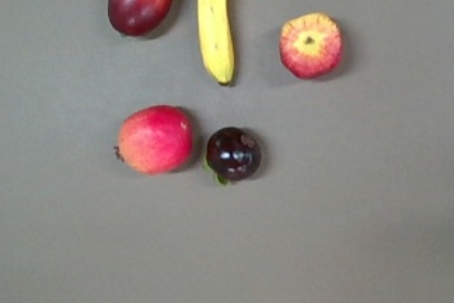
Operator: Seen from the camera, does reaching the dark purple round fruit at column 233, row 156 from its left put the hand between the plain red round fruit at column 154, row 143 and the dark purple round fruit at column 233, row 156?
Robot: yes
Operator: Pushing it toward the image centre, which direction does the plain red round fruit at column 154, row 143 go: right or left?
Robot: right
